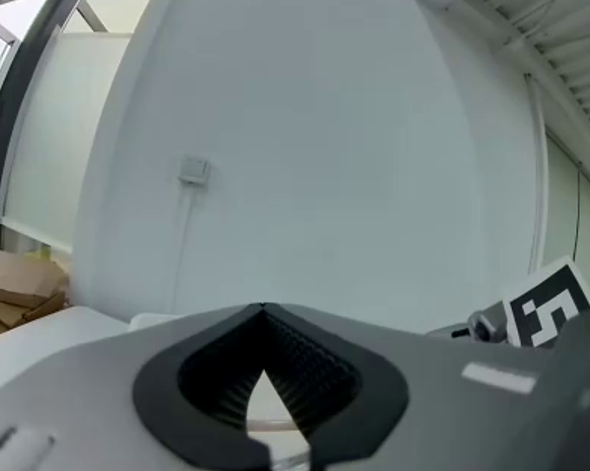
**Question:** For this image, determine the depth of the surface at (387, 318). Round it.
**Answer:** 87 cm

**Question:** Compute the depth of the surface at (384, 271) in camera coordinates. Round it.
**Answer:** 84 cm

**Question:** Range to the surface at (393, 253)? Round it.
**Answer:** 84 cm

